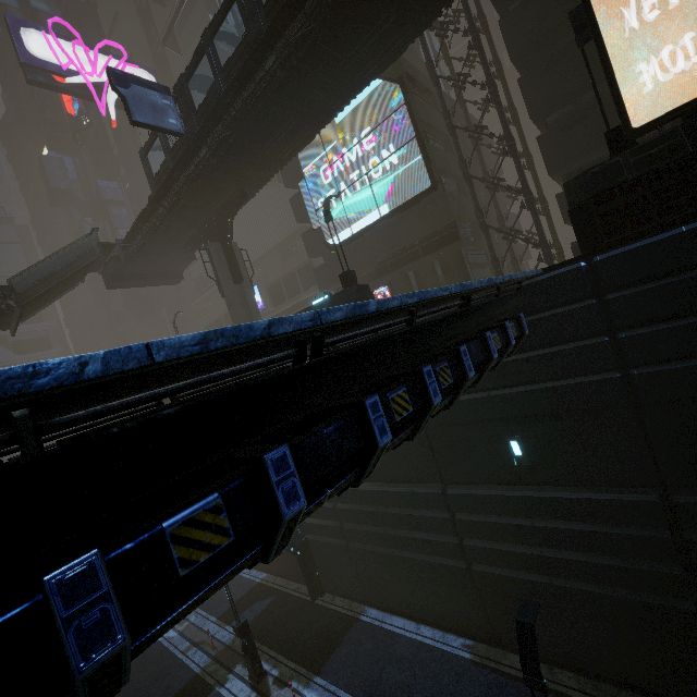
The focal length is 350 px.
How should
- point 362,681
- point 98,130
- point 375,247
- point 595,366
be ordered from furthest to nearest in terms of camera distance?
point 98,130 → point 375,247 → point 362,681 → point 595,366

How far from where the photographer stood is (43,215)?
77.1m

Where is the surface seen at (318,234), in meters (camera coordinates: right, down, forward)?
(-2.34, -8.88, 27.19)

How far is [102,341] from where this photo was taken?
70000 mm

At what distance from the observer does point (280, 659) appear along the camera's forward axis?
1493 centimetres

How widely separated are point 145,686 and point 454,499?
1695 cm

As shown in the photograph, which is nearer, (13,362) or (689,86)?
(689,86)

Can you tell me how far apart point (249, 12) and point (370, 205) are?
11638 millimetres

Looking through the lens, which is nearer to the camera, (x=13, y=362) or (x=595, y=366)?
(x=595, y=366)

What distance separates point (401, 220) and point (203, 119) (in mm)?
12283

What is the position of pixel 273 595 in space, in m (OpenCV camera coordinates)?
(-4.14, 13.70, 19.36)

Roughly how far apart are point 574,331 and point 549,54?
17.1m

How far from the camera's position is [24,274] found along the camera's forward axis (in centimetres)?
2170

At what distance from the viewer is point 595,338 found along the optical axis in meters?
8.63

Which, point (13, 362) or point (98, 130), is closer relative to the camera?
point (98, 130)

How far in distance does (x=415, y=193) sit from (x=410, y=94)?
6505 millimetres

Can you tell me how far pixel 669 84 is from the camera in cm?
1413

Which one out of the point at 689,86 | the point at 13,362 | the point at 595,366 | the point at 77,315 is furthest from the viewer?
the point at 77,315

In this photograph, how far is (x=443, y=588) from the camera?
13.4 meters

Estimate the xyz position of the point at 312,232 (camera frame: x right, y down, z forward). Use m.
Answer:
(-2.89, -9.18, 27.58)

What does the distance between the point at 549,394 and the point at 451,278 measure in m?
13.1

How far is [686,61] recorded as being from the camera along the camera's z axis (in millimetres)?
13727

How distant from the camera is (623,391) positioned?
8438 mm
